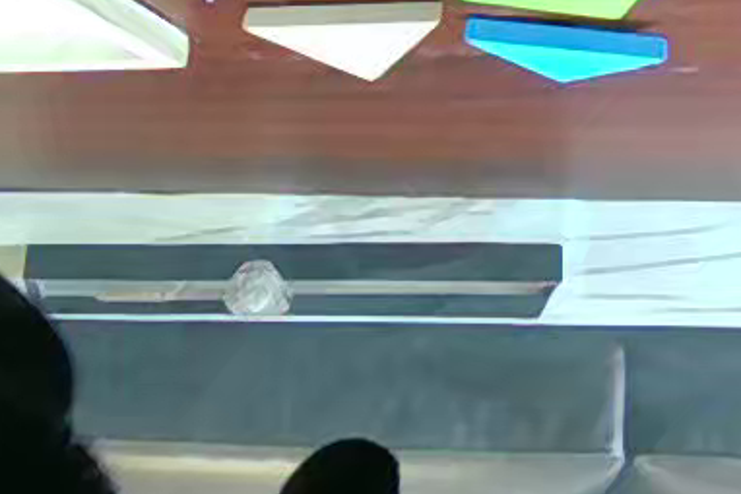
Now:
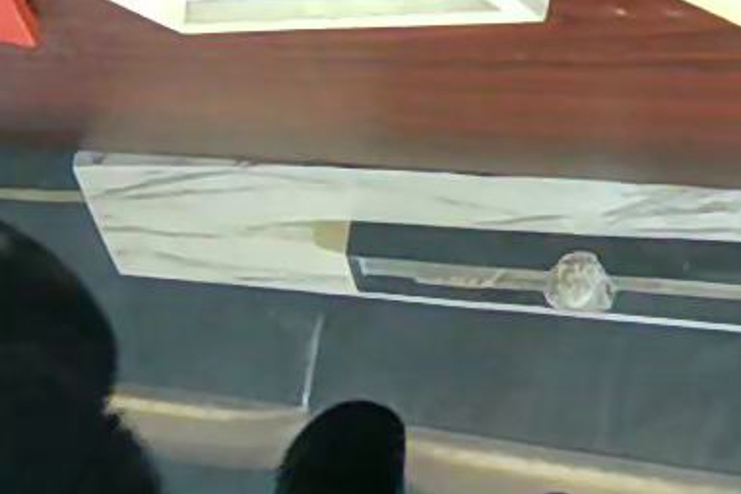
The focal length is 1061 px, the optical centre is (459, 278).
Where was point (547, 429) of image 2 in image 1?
[234, 427]
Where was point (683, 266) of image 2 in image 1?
[351, 267]
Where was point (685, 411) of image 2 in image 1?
[362, 396]
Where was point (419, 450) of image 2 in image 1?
[118, 458]
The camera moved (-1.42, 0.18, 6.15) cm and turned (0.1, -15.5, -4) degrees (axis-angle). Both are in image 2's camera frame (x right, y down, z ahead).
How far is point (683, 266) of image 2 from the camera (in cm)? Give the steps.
Same point in image 1: (351, 267)
Lens distortion: small
With the camera's turn undone = (351, 267) rotated by (-0.1, 15.5, 4) degrees = (641, 271)
Disparity in x = 641 − 683 = -42 px
Pixels from centre = 641 − 459 = 182 px
Depth = (focal length × move right − pixels from centre × move ahead) ÷ disparity = (1061 × (-1.42) − 182 × 6.15) ÷ (-42) = (-1506.62 − 1119.3) ÷ (-42) = -2625.92 ÷ (-42) = 62.5 cm
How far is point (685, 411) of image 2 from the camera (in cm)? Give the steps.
Same point in image 1: (362, 396)
Lens distortion: small
With the camera's turn undone = (362, 396) rotated by (-0.1, 15.5, 4) degrees = (643, 402)
Disparity in x = 643 − 685 = -42 px
Pixels from centre = 643 − 459 = 184 px
Depth = (focal length × move right − pixels from centre × move ahead) ÷ disparity = (1061 × (-1.42) − 184 × 6.15) ÷ (-42) = (-1506.62 − 1131.6) ÷ (-42) = -2638.22 ÷ (-42) = 62.8 cm
